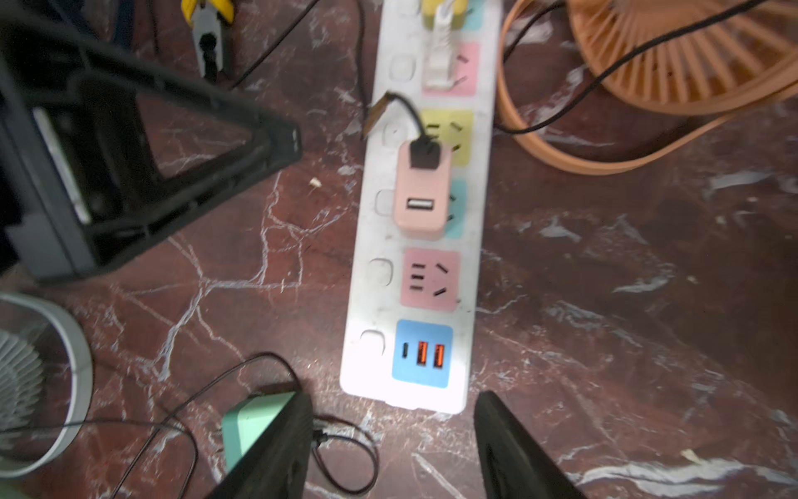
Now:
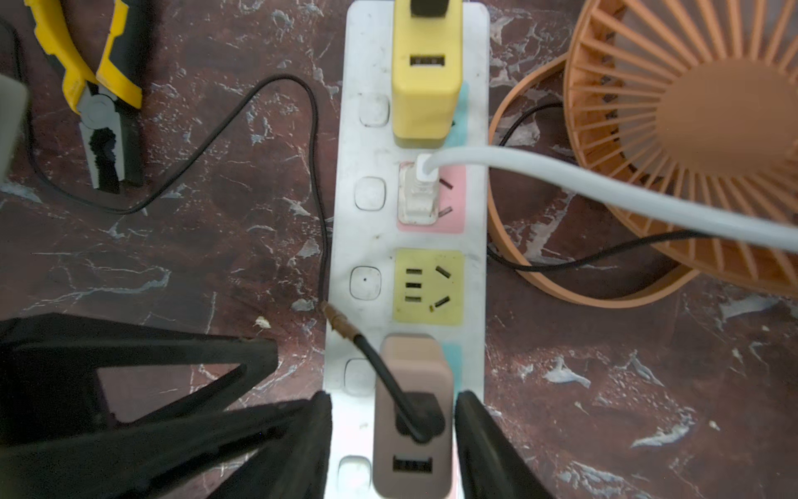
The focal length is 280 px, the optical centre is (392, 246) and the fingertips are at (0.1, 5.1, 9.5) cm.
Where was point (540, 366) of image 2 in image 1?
[537, 224]
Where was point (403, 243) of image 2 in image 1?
[426, 103]
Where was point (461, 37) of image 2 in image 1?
out of view
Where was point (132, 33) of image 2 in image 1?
out of view
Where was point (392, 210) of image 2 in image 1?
[419, 78]
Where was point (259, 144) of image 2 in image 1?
[318, 48]
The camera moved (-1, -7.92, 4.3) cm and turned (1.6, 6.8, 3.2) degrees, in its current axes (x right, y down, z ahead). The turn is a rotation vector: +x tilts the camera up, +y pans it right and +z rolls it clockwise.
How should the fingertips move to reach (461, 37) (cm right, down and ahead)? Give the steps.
Same point in image 1: out of view, so can't triangulate
Depth ≈ 10.0 cm
Right of the camera ≈ 2.4 cm
Down from the camera ≈ -7.0 cm
From the fingertips = (right, down, depth) − fingertips = (2.4, -7.0, 10.0) − (0.1, 5.1, 9.5) = (2.3, -12.1, 0.5) cm
Between the fingers? no
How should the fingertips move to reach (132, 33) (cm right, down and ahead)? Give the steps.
Same point in image 1: out of view, so can't triangulate
Depth ≈ 17.4 cm
Right of the camera ≈ -16.2 cm
Down from the camera ≈ -12.4 cm
From the fingertips = (right, down, depth) − fingertips = (-16.2, -12.4, 17.4) − (0.1, 5.1, 9.5) = (-16.3, -17.5, 7.9) cm
Between the fingers? no
